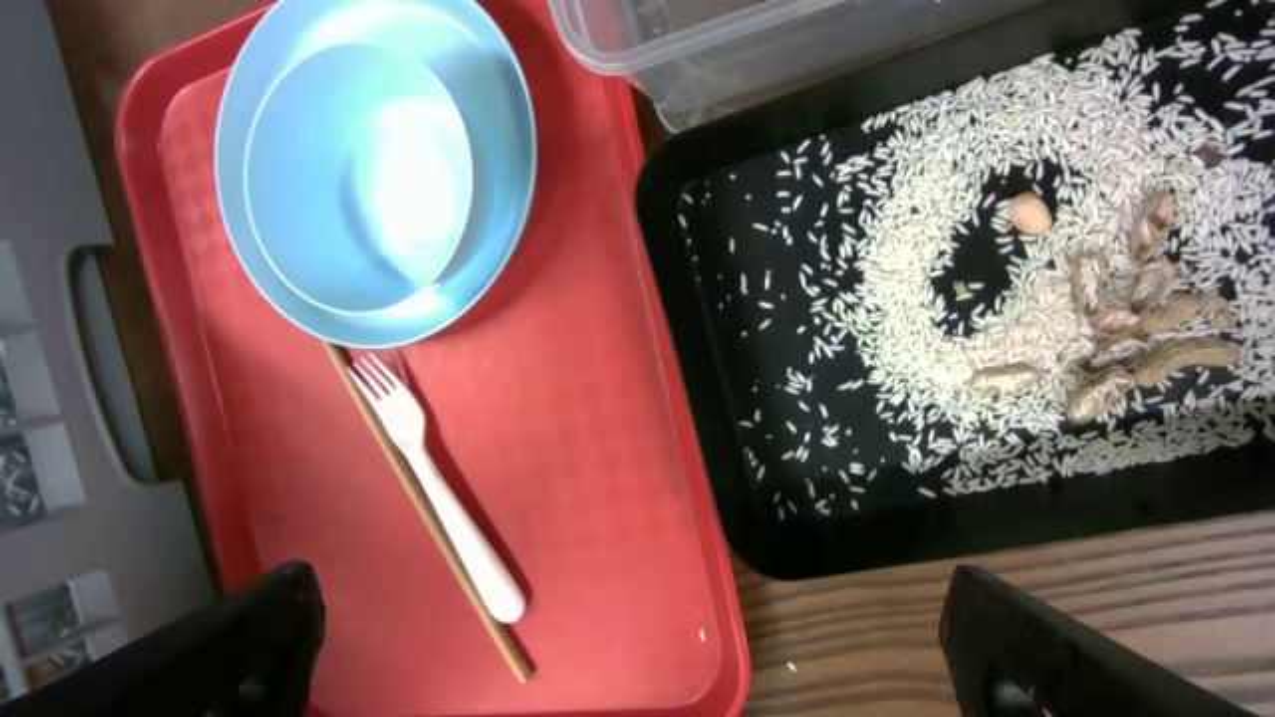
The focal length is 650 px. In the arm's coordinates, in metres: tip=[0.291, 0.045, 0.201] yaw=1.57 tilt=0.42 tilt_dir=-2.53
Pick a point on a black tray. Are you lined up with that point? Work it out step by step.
Black tray: pixel (1202, 486)
Where the gripper would land: (746, 395)
Gap right in the image ≈ 0.172 m
Gap up in the image ≈ -0.025 m
Image right, in the arm's axes = (cos(yaw), sin(yaw)) = (cos(1.57), sin(1.57)) = (0.001, 1.000)
Image up, in the arm's axes = (-sin(yaw), cos(yaw)) = (-1.000, 0.001)
Move = gap right × image right + gap up × image up = 0.172 × (0.001, 1.000) + (-0.025) × (-1.000, 0.001) = (0.025, 0.172) m
Target = tip + move = (0.291, 0.045) + (0.025, 0.172) = (0.316, 0.217) m
Length of the move = √(0.025² + 0.172²) = 0.174 m
Lined up (within 0.02 m)? 0.174 ≥ 0.02, so no
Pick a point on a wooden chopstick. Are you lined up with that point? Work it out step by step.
Wooden chopstick: pixel (405, 475)
Where the gripper would land: (746, 395)
Gap right in the image ≈ -0.180 m
Gap up in the image ≈ -0.050 m
Image right, in the arm's axes = (cos(yaw), sin(yaw)) = (cos(1.57), sin(1.57)) = (0.001, 1.000)
Image up, in the arm's axes = (-sin(yaw), cos(yaw)) = (-1.000, 0.001)
Move = gap right × image right + gap up × image up = -0.180 × (0.001, 1.000) + (-0.050) × (-1.000, 0.001) = (0.050, -0.180) m
Target = tip + move = (0.291, 0.045) + (0.050, -0.180) = (0.341, -0.135) m
Length of the move = √(0.050² + (-0.180)²) = 0.187 m
Lined up (within 0.02 m)? 0.187 ≥ 0.02, so no
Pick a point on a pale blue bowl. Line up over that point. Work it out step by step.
Pale blue bowl: pixel (441, 30)
Where the gripper would land: (746, 395)
Gap right in the image ≈ -0.144 m
Gap up in the image ≈ 0.171 m
Image right, in the arm's axes = (cos(yaw), sin(yaw)) = (cos(1.57), sin(1.57)) = (0.001, 1.000)
Image up, in the arm's axes = (-sin(yaw), cos(yaw)) = (-1.000, 0.001)
Move = gap right × image right + gap up × image up = -0.144 × (0.001, 1.000) + 0.171 × (-1.000, 0.001) = (-0.171, -0.144) m
Target = tip + move = (0.291, 0.045) + (-0.171, -0.144) = (0.120, -0.099) m
Length of the move = √((-0.171)² + (-0.144)²) = 0.224 m
Lined up before moving (within 0.02 m)? 0.224 ≥ 0.02, so no
